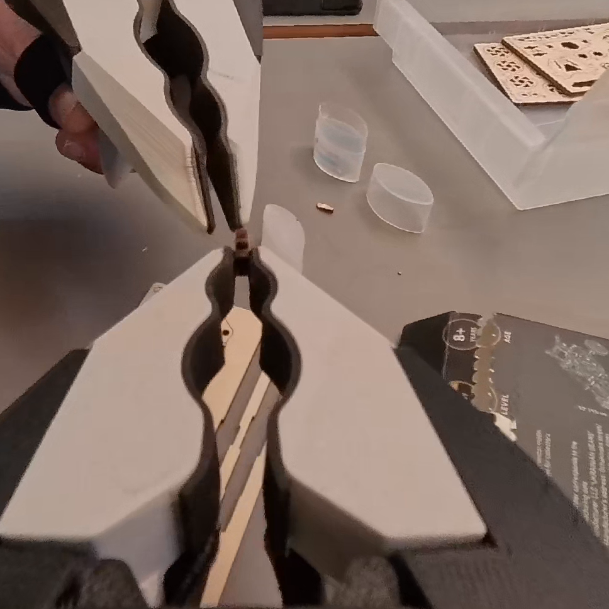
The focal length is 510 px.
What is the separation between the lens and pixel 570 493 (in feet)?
0.62

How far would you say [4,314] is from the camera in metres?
0.24

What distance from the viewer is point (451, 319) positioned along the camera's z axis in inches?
9.33

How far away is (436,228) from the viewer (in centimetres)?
30.8

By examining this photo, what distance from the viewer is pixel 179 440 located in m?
0.07

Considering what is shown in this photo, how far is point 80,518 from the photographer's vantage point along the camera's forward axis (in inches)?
2.44

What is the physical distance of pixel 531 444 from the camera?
19.9cm

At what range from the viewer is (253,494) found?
0.20 metres
